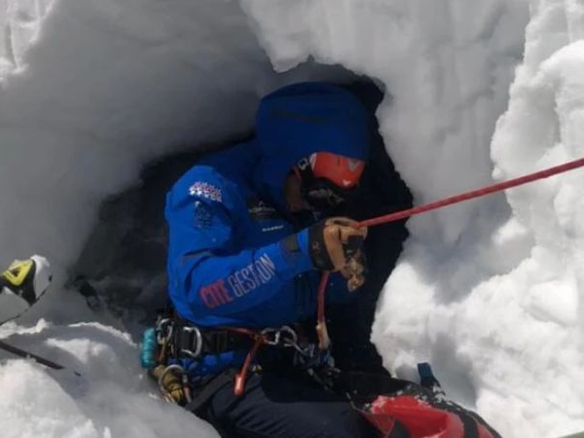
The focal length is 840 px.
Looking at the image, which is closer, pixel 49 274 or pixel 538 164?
pixel 538 164

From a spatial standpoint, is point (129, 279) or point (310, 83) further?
point (129, 279)

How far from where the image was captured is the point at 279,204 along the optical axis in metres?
2.58

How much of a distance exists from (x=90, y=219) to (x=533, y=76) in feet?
5.79

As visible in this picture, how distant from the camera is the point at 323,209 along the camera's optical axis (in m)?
2.59

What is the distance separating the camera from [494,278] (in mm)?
2162

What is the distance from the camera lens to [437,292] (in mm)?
2298

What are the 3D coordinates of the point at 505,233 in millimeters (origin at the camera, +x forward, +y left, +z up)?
(2129, -546, -36)

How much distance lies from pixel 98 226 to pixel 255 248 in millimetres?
979

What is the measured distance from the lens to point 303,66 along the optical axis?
9.13 ft

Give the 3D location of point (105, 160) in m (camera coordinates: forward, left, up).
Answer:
(3.01, 0.66, 0.21)

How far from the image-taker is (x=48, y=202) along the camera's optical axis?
2.95 metres

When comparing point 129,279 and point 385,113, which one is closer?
point 385,113

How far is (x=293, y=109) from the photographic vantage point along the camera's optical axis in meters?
2.46

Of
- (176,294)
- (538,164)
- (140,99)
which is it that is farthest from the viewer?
(140,99)

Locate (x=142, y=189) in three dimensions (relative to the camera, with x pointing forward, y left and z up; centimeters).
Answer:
(323, 57, 11)

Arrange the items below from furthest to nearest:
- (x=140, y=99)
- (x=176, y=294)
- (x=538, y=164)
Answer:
1. (x=140, y=99)
2. (x=176, y=294)
3. (x=538, y=164)

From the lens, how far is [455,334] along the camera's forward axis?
87.3 inches

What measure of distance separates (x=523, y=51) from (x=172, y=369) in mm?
1270

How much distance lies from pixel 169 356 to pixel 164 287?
28.8 inches

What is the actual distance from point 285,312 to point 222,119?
917mm

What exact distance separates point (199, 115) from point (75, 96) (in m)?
0.46

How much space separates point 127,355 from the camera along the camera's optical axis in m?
2.50
